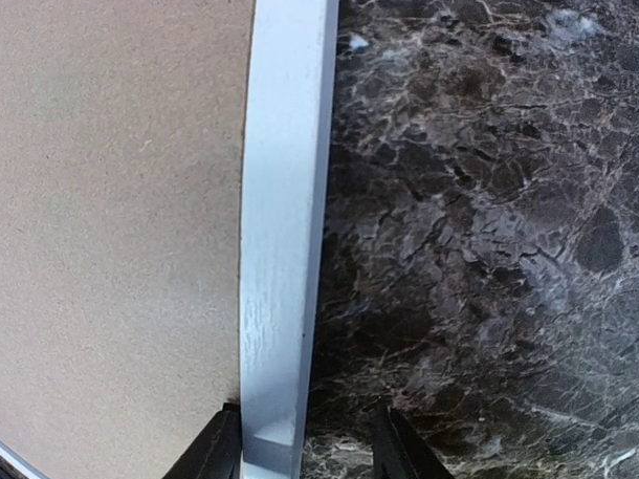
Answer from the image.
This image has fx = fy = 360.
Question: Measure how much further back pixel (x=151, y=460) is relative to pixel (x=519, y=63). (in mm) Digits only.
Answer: 44

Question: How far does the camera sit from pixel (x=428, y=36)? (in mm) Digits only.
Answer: 72

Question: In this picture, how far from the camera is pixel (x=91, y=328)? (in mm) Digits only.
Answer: 103

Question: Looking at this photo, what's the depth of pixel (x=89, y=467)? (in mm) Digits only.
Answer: 126

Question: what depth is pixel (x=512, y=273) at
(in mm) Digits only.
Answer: 80

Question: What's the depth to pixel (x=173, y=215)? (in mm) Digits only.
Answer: 88

